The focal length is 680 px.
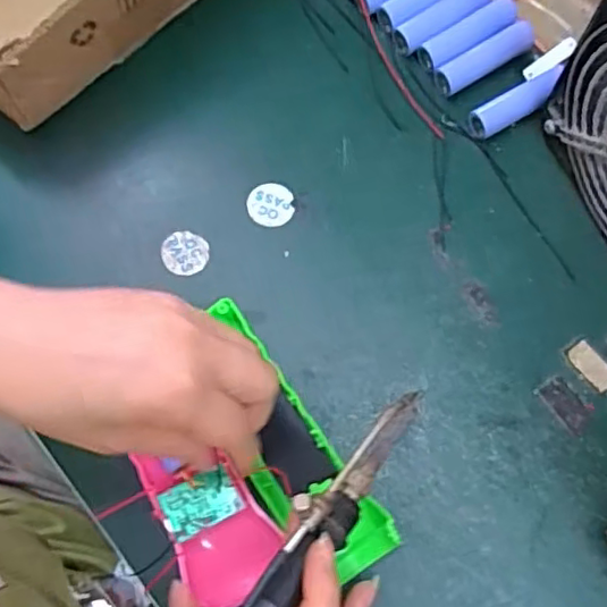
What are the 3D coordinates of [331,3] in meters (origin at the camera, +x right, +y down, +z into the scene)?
(0.020, -0.192, 0.455)

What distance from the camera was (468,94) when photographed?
42.1 centimetres

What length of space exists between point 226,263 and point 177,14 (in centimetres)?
16.8

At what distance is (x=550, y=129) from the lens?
398mm

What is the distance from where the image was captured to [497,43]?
16.68 inches

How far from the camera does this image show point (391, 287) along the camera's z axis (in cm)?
38.9

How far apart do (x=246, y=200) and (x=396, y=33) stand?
0.463ft

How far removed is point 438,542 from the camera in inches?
13.55

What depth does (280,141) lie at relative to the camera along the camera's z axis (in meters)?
0.423

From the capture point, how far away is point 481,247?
39.4 centimetres

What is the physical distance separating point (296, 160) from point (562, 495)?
0.245 m

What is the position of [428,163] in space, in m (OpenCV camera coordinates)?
(0.077, -0.083, 0.414)

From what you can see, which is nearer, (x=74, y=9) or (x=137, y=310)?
(x=137, y=310)

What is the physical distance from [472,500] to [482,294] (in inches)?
4.61

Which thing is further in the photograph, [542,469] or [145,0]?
[145,0]

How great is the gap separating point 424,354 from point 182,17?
264mm

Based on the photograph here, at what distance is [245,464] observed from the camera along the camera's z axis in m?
0.300

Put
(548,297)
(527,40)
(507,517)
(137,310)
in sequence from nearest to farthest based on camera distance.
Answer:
1. (137,310)
2. (507,517)
3. (548,297)
4. (527,40)

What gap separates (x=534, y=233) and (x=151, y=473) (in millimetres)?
252

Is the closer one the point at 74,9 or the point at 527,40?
the point at 74,9

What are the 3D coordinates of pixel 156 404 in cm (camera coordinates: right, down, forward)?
(-5.3, 3.7, 25.2)

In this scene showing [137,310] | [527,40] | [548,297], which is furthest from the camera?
[527,40]

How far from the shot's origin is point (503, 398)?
368 millimetres
